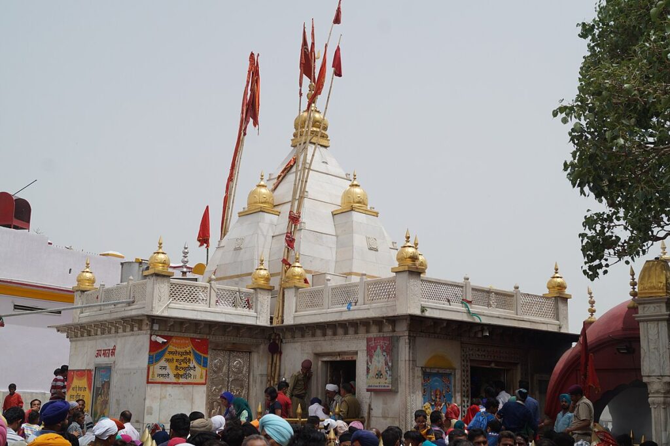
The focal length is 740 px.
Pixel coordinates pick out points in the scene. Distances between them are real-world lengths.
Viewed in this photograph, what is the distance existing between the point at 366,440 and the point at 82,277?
19870 millimetres

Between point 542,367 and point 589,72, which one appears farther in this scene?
point 542,367

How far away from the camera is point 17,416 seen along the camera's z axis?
858 cm

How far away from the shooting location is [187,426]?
748 cm

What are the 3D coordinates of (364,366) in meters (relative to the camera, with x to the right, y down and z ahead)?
(0.76, 3.75, 19.33)

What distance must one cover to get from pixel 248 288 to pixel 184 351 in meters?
2.85

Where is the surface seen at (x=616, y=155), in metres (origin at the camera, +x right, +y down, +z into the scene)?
(4.74, -1.14, 12.50)

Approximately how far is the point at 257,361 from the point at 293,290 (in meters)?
2.39

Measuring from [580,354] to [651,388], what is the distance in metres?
4.61

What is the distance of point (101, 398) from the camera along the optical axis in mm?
21469

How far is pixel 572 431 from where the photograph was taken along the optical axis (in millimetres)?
11664

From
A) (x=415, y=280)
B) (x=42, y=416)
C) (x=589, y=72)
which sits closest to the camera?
(x=42, y=416)

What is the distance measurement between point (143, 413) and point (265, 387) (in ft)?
12.3

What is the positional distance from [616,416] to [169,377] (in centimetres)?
1189

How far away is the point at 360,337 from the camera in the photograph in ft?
64.3

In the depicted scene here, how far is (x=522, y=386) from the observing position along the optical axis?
1478 cm

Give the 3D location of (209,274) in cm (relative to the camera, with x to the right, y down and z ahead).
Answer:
(-452, 188, 2673)

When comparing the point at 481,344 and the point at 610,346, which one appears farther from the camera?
the point at 481,344

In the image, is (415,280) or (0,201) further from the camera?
(0,201)

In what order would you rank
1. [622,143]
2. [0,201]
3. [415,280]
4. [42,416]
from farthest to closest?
[0,201]
[415,280]
[622,143]
[42,416]

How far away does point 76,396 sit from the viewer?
895 inches

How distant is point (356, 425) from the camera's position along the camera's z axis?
34.3 feet

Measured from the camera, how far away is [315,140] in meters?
29.2
